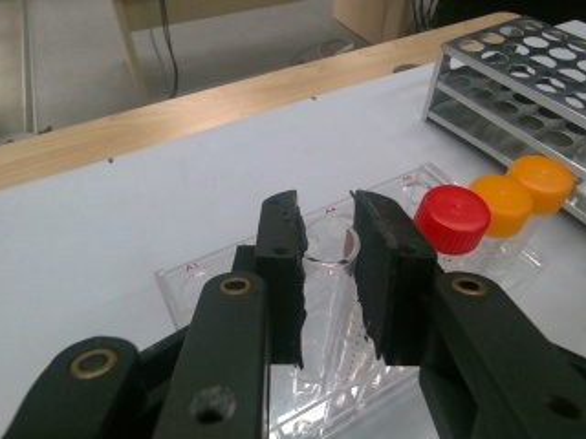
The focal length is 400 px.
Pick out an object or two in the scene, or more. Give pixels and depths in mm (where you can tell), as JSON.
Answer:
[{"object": "red-capped tube", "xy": [451, 220], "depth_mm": 118}, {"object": "uncapped clear tube", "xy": [328, 251]}, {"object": "clear rack", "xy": [200, 278]}]

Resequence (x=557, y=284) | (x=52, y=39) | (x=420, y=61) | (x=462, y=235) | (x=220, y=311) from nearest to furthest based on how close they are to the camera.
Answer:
1. (x=220, y=311)
2. (x=462, y=235)
3. (x=557, y=284)
4. (x=420, y=61)
5. (x=52, y=39)

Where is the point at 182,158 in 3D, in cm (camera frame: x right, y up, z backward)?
(-9.4, 5.2, -33.6)

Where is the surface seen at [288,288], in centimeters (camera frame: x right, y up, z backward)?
(-0.1, -1.4, -8.2)

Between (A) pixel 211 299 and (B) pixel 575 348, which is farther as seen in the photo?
(B) pixel 575 348

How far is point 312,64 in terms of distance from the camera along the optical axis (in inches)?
19.25

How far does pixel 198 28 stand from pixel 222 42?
250 millimetres

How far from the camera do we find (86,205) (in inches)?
11.73

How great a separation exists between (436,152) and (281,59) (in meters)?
1.75

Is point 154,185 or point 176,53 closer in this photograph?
point 154,185

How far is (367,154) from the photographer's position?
0.34m

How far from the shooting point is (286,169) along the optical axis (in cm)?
32.6

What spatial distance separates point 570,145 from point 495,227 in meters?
0.19

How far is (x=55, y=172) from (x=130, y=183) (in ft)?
0.31

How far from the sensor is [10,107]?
166.6 centimetres

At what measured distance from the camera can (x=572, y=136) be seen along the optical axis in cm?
27.5

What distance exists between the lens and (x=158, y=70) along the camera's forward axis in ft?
5.96

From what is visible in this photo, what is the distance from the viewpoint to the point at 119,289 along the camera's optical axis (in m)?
0.25
